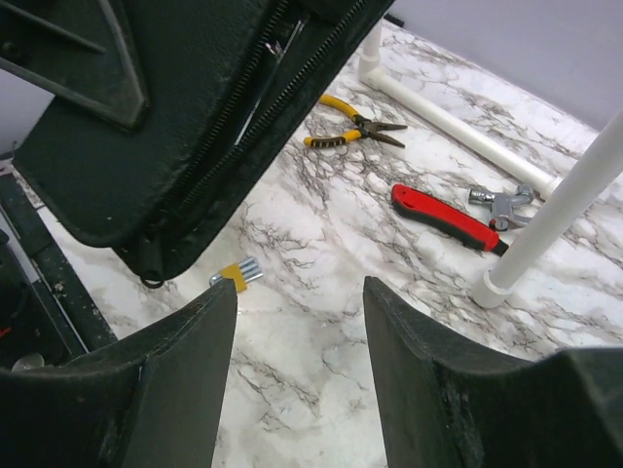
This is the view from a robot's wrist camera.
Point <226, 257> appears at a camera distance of 458 mm.
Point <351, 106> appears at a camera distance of 596 mm.
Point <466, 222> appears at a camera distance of 466 mm.
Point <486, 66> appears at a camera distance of 683 mm.
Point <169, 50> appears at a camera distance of 144 mm.
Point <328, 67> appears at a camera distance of 141 mm.
